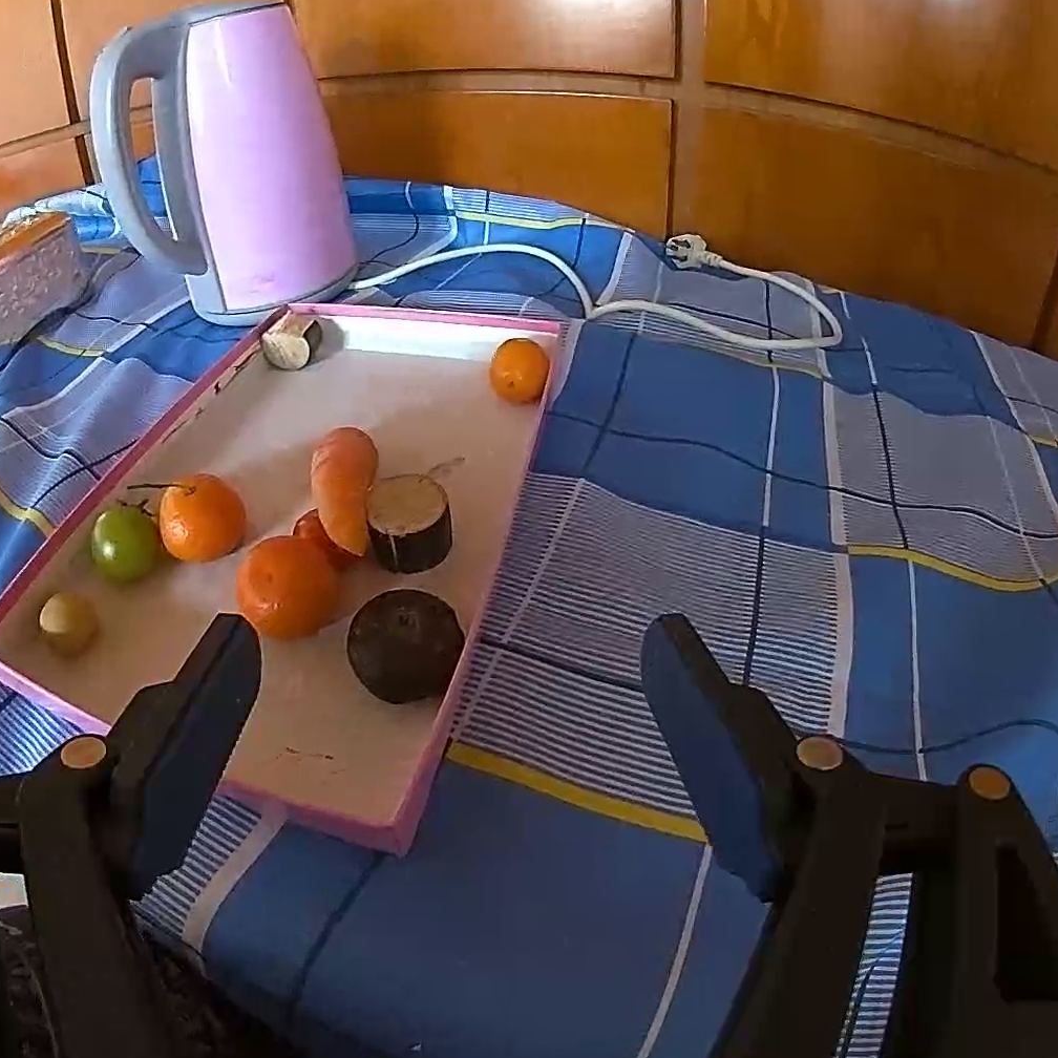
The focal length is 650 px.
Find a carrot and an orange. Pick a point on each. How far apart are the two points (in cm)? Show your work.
Carrot: at (343, 463), depth ≈ 26.8 cm
Orange: at (203, 520), depth ≈ 25.9 cm
Gap in the image plane ≈ 6.5 cm
Depth gap = 26.8 − 25.9 = 0.9 cm
Straight-line distance = √(gap in the image plane² + depth gap²) = √(6.5² + 0.9²) = 6.6 cm
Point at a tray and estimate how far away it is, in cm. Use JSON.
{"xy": [325, 752], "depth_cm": 19.9}
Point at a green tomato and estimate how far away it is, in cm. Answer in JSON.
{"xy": [122, 538], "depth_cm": 25.1}
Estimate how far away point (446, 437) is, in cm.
33.7
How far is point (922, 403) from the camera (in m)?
0.348
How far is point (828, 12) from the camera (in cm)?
35.7
